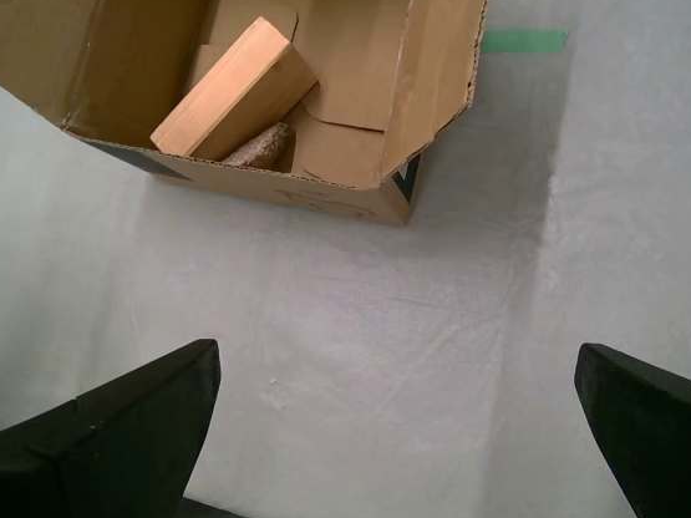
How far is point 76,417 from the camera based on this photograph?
0.068m

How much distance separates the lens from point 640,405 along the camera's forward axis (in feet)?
0.274

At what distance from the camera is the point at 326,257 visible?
34.6cm

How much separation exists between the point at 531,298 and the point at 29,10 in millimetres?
354

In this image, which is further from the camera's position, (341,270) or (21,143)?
(21,143)

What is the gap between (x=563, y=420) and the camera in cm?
29.0

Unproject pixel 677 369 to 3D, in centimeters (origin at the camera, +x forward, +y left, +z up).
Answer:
(28.0, -19.9, -6.6)

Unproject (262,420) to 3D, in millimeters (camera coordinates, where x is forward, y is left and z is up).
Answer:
(341, 59, -115)

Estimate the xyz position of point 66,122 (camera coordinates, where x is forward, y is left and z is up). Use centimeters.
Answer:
(32.7, 18.7, 9.1)

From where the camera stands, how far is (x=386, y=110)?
0.349 meters

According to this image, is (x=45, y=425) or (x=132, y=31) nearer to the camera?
(x=45, y=425)

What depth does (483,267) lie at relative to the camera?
0.316 meters

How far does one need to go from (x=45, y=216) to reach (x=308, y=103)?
9.74 inches

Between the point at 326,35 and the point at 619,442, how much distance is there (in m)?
0.354

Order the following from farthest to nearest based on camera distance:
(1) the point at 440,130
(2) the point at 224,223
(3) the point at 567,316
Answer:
(2) the point at 224,223 → (3) the point at 567,316 → (1) the point at 440,130

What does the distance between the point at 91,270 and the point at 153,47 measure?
18.2 centimetres

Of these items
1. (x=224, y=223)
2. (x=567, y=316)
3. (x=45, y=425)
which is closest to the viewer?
(x=45, y=425)

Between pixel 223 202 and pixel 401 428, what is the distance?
0.213 m

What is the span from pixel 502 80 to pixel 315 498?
12.35 inches

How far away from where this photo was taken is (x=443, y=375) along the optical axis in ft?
1.025

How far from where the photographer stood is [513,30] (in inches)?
13.13

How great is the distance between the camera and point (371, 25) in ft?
1.185

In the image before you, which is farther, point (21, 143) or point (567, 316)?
point (21, 143)
